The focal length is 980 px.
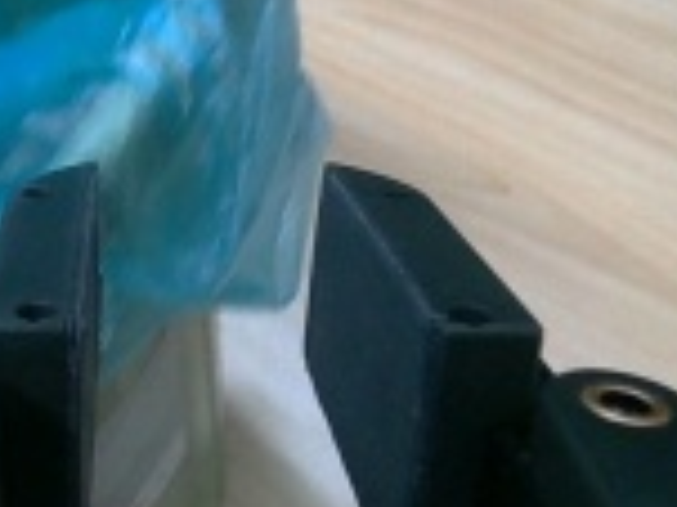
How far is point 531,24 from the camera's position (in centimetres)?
41.0

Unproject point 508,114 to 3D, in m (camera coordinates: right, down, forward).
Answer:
(0.060, -0.052, 0.381)

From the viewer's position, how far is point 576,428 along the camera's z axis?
7.2 centimetres

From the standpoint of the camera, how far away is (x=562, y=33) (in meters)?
0.405

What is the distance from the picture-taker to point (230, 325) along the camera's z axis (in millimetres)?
329

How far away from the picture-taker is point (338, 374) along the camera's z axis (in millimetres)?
100

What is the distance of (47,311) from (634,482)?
0.041 meters

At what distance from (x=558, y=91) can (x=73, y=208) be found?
0.320m

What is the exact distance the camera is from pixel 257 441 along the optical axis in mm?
304

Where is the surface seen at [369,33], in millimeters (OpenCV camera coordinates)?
(11, -91, 411)

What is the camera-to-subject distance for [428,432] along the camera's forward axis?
0.081 metres

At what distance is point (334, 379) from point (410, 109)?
29.2cm

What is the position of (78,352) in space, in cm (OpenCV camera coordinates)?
(-2.0, 0.8, 7.2)

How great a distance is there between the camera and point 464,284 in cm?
8.5

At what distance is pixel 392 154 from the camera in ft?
1.216
